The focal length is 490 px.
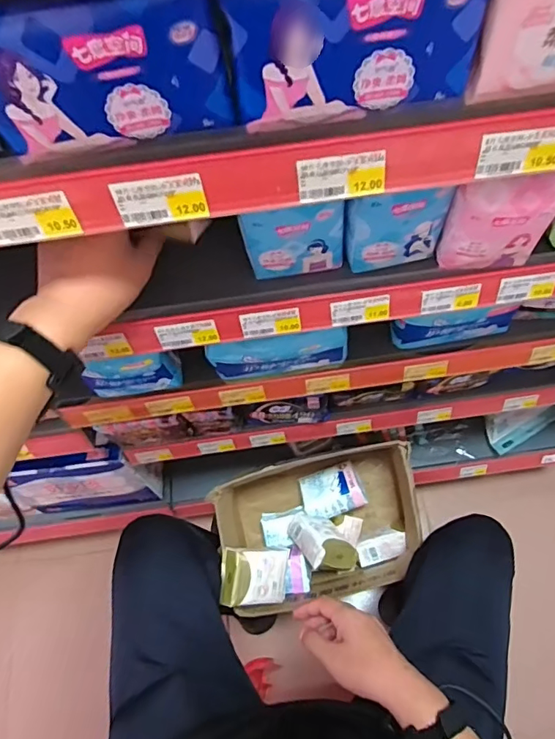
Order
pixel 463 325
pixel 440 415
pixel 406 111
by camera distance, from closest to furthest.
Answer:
pixel 406 111
pixel 463 325
pixel 440 415

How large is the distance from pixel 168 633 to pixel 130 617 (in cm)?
6.3

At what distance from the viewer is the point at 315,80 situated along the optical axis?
30.1cm

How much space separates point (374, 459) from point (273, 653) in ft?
1.58

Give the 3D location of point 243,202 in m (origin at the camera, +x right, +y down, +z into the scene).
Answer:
(-0.021, -0.114, 0.362)

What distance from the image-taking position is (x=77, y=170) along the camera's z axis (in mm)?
347

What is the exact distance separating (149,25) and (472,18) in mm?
172

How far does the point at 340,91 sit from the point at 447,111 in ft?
0.24

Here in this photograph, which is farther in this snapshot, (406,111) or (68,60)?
(406,111)

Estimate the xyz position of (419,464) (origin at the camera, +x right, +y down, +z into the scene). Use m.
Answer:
(0.320, 0.214, 1.046)

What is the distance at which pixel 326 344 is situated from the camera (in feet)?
1.84

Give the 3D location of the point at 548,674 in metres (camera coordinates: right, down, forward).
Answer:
(0.816, 0.919, 1.307)

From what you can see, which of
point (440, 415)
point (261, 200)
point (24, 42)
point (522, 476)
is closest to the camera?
point (24, 42)

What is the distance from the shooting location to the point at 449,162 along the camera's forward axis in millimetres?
349

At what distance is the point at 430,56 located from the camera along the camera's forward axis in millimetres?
293

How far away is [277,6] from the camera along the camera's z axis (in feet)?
0.89

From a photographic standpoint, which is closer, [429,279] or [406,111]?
[406,111]

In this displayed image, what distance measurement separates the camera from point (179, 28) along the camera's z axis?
279 mm

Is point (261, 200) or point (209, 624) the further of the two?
point (209, 624)

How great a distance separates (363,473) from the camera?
1025mm

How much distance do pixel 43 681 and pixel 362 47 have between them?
1.34m

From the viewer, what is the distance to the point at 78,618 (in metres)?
1.16

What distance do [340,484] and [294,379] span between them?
0.38 m
